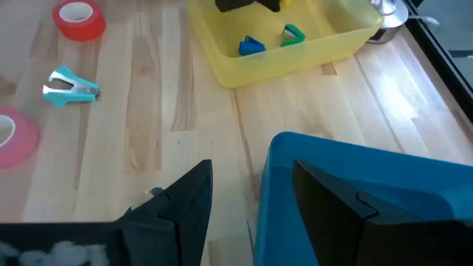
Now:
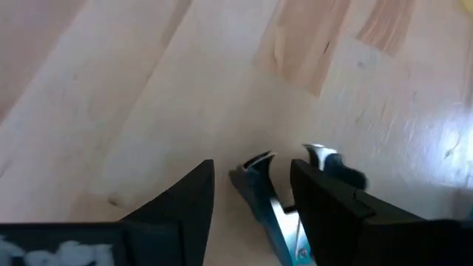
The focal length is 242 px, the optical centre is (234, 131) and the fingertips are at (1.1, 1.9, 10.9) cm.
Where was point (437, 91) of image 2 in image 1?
[223, 135]
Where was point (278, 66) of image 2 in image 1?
[136, 167]
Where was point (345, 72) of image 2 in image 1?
[171, 150]
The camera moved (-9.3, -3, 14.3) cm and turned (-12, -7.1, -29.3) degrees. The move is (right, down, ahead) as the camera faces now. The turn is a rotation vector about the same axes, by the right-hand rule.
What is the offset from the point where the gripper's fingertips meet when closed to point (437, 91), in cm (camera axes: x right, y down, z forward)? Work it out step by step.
In image 1: (223, 135)
Lens distortion: small
With the camera's turn undone = (223, 135) rotated by (12, 7.1, 29.3) degrees = (264, 87)
Parallax in x = 264 - 437 = -173 px
Pixels from centre = 264 - 234 = 30 px
Depth = (focal length × move right - pixels from centre × move ahead) / parallax = (242 × (-9.3) - 30 × 14.3) / (-173) = (-2250.6 - 429) / (-173) = -2679.6 / (-173) = 15.5 cm
Right of the camera ≈ 13.2 cm
Down from the camera ≈ -2.6 cm
Offset = (right, down, depth) - fingertips = (13.2, -2.6, 15.5) - (1.1, 1.9, 10.9) = (12.1, -4.5, 4.6) cm
Between the fingers? no
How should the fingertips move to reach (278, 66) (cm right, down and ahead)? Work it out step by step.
In image 1: (136, 167)
Lens distortion: small
With the camera's turn undone = (136, 167) rotated by (12, 7.1, 29.3) degrees = (175, 74)
Parallax in x = 175 - 278 = -103 px
Pixels from centre = 175 - 234 = -59 px
Depth = (focal length × move right - pixels from centre × move ahead) / parallax = (242 × (-9.3) - (-59) × 14.3) / (-103) = (-2250.6 - (-843.7)) / (-103) = -1406.9 / (-103) = 13.7 cm
Right of the camera = (x - centre x) × depth / focal length = (278 - 234) × 13.7 / 242 = 2.5 cm
Down from the camera = (y - centre y) × depth / focal length = (66 - 131) × 13.7 / 242 = -3.7 cm
Offset = (right, down, depth) - fingertips = (2.5, -3.7, 13.7) - (1.1, 1.9, 10.9) = (1.4, -5.6, 2.8) cm
Between the fingers? no
